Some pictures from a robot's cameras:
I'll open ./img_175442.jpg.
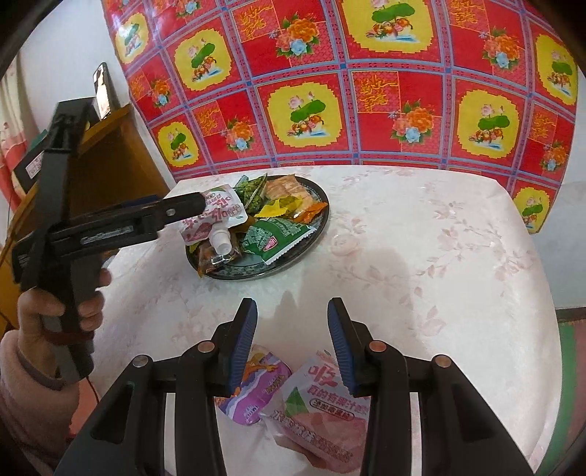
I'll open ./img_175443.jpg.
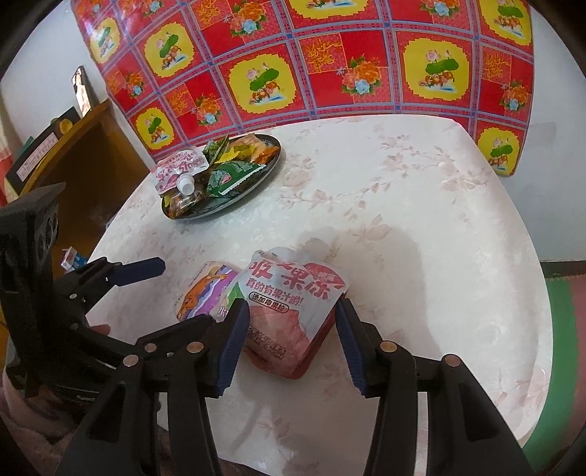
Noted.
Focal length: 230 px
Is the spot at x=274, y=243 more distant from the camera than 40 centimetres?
Nope.
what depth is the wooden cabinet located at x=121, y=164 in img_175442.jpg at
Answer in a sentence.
It's about 44.7 centimetres away.
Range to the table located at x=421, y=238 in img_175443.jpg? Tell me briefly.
Approximately 15.1 centimetres.
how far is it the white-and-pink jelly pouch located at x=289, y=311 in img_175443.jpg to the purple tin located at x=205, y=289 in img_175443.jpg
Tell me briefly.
Around 7.9 centimetres.
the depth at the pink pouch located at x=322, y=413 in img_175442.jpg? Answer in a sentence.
The camera is 9.8 centimetres from the pink pouch located at x=322, y=413 in img_175442.jpg.
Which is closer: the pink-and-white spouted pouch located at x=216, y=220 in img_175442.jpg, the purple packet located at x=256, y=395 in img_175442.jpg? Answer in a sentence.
That's the purple packet.
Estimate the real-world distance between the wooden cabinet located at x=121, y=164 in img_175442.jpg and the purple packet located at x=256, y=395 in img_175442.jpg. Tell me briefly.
Just about 63.3 centimetres.
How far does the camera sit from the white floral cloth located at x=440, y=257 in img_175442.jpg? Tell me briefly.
Around 17.8 centimetres.
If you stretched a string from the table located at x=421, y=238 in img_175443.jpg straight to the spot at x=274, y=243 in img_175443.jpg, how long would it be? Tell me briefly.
approx 12.0 centimetres
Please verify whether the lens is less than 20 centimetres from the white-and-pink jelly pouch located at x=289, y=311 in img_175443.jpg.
Yep.
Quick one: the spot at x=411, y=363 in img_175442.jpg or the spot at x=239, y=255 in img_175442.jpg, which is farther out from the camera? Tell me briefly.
Farther: the spot at x=239, y=255 in img_175442.jpg
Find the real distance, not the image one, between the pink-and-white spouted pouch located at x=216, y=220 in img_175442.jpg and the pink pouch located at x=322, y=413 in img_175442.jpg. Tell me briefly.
18.4 centimetres or so.
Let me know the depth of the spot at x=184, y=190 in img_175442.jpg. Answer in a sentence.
It's about 40.4 centimetres away.
